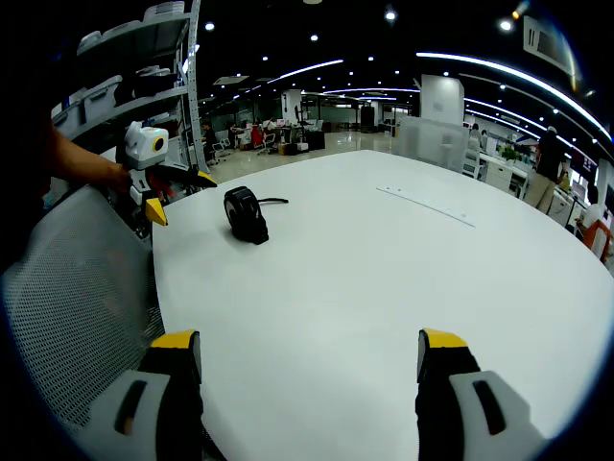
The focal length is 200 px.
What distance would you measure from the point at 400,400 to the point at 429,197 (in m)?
0.53

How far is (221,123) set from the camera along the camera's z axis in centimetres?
518.1

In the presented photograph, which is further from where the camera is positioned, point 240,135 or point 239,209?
point 240,135

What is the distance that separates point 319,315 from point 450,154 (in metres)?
1.14

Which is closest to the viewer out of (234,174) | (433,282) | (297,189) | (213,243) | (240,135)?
(433,282)

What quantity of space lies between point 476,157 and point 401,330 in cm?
304.3

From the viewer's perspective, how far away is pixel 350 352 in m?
0.18

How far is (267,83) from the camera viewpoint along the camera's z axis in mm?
4885

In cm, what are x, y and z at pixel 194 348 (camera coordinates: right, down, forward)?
(-6.1, 5.8, 8.2)

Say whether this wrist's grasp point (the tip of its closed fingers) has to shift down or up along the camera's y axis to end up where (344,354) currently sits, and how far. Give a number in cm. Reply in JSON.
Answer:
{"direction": "down", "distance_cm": 5.6}

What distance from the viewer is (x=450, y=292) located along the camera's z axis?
23.0 cm

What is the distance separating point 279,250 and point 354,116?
6.57 meters

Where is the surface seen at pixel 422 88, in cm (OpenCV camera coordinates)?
(296.0, -393.5, 366.9)

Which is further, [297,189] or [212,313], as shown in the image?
[297,189]

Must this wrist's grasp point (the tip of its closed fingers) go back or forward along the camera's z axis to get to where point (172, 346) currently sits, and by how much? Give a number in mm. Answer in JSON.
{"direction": "back", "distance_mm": 50}

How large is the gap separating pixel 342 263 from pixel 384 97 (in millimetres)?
6917

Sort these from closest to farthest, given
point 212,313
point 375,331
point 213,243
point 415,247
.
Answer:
point 375,331
point 212,313
point 415,247
point 213,243

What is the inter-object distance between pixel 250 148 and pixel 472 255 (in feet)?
18.91

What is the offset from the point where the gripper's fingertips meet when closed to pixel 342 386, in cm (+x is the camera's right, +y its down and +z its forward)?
(2.6, 7.6, 2.5)

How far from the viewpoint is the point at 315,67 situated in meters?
4.10

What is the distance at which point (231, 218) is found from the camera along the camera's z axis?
1.183ft

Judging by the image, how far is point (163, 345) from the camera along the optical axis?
7.4 cm

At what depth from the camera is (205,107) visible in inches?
186.50

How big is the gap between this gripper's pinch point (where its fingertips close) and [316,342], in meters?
0.08

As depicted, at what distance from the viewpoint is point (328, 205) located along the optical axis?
1.531ft

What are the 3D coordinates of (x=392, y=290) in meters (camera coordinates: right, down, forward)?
(0.108, 0.069, 0.246)

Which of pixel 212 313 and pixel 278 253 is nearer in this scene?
pixel 212 313
